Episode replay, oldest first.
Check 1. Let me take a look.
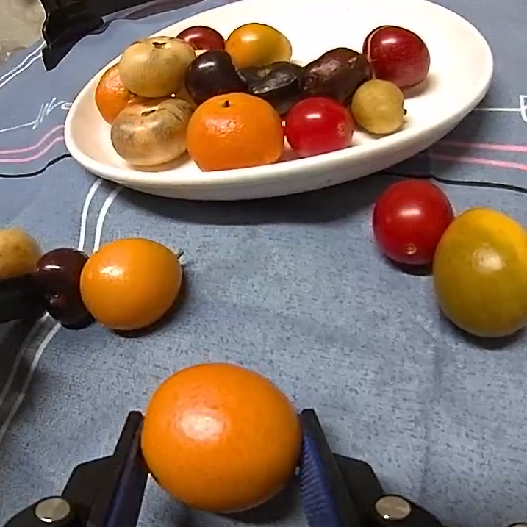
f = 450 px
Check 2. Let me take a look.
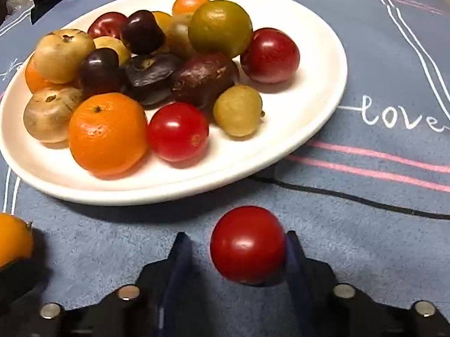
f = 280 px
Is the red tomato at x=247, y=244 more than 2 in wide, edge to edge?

no

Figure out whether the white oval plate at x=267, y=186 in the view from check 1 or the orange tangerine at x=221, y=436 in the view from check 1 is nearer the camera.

the orange tangerine

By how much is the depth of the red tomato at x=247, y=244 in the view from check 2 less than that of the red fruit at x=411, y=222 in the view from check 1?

1.7 in

